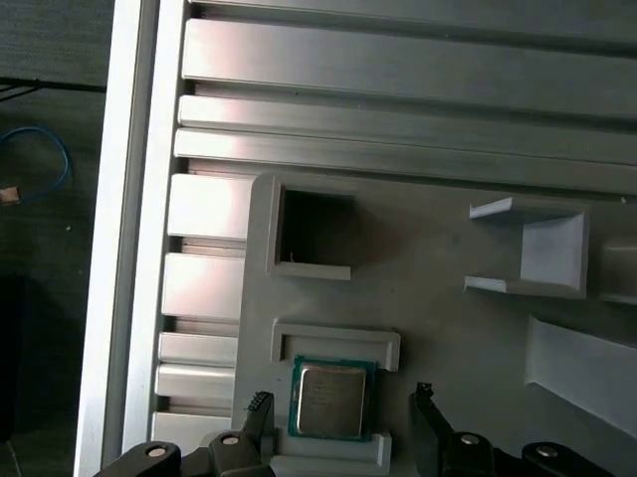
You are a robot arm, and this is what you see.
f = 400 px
### Tell me the distance between the camera and the shallow raised cradle. Use inches. Use a full sentence.
The photo places the shallow raised cradle at a depth of 7.1 inches.

### Tell me how wide the cpu is. Use inches. Use a full sentence.
To fit around the cpu, the fingers should spread 1.4 inches.

### Give the depth of the cpu relative to the camera. Use inches. Use a full sentence.
The distance between the lens and the cpu is 6.9 inches.

